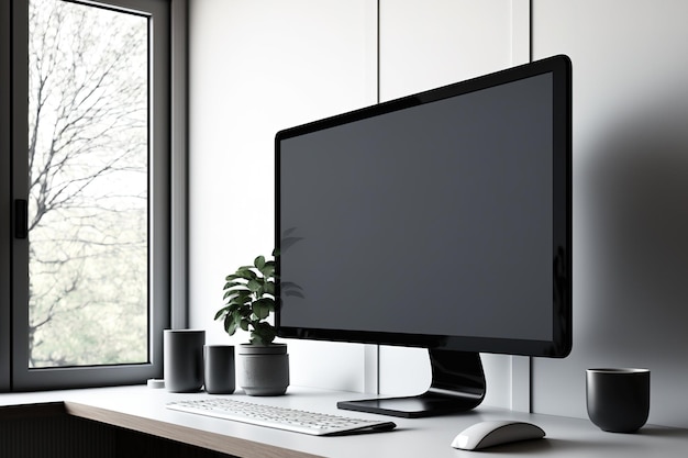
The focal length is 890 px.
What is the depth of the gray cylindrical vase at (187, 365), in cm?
229.1
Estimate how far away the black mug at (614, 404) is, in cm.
143.7
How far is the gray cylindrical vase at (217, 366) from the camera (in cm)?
219.9
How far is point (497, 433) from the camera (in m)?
1.319
